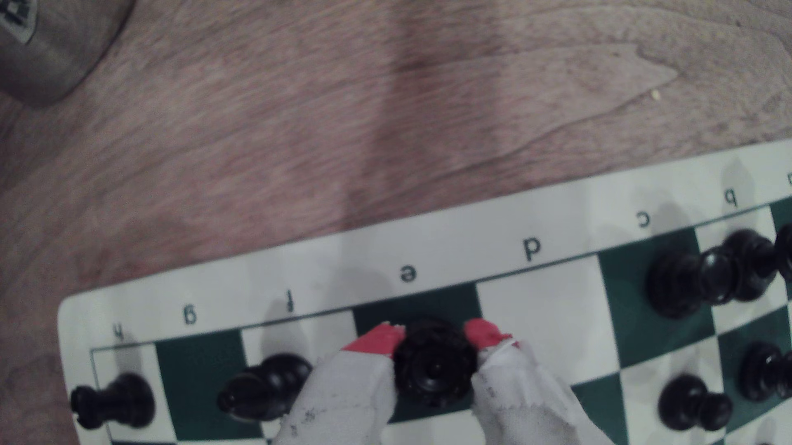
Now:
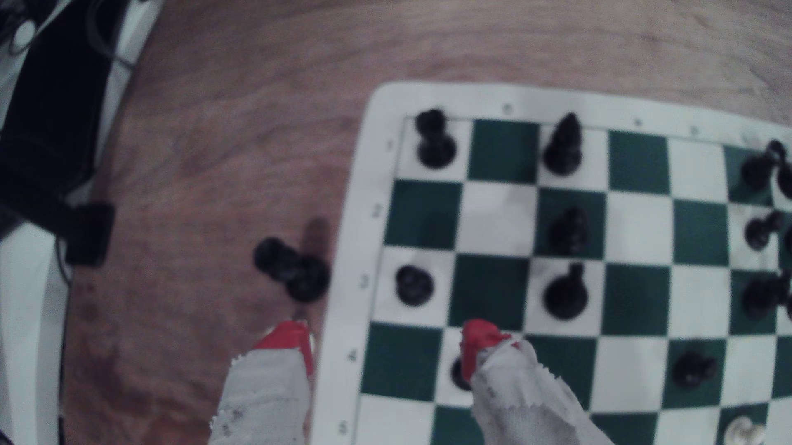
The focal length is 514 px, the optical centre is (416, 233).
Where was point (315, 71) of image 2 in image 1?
[15, 288]
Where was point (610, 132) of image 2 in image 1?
[357, 312]
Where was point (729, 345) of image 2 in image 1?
out of view
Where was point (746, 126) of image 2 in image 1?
[646, 188]
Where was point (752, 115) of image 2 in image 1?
[654, 153]
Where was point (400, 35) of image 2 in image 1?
[64, 210]
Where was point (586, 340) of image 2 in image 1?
out of view
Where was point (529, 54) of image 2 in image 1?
[205, 190]
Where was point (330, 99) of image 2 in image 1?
[32, 329]
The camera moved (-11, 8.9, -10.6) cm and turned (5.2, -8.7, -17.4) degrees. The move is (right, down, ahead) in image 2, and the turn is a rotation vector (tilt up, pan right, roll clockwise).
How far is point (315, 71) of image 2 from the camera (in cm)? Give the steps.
Match in image 1: (15, 288)
Lens distortion: too large to triangulate
Depth ~ 30.2 cm
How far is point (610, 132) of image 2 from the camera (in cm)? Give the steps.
Match in image 1: (357, 312)
Lens distortion: too large to triangulate
Depth ~ 25.6 cm
